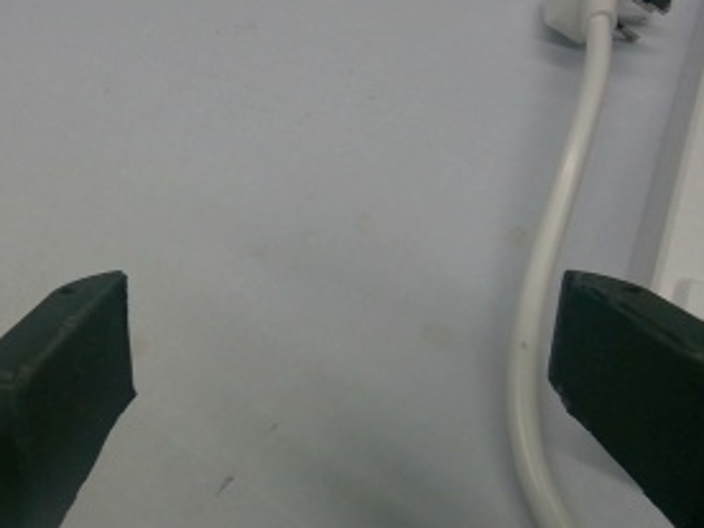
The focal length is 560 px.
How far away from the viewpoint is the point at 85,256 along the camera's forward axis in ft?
0.580

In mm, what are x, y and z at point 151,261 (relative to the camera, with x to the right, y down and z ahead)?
(-65, -1, 175)

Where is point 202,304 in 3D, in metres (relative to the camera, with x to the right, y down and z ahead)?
(-0.046, 0.012, 0.165)

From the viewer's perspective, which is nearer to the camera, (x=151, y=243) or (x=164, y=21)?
(x=151, y=243)

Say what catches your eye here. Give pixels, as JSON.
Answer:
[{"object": "cable", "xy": [549, 269]}]

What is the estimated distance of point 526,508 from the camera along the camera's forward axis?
131mm

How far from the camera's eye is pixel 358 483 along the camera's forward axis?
0.443ft

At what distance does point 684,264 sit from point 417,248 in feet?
0.223

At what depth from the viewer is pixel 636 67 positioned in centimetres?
21.6

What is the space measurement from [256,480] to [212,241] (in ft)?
0.257

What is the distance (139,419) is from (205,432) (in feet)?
0.064

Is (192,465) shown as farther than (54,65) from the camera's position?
No

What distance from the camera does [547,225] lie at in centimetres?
15.2

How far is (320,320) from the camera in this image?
161 millimetres

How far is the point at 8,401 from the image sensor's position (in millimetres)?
59

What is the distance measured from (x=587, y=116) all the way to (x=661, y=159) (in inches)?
1.34

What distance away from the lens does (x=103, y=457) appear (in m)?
0.139

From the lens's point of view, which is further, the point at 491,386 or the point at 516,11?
the point at 516,11
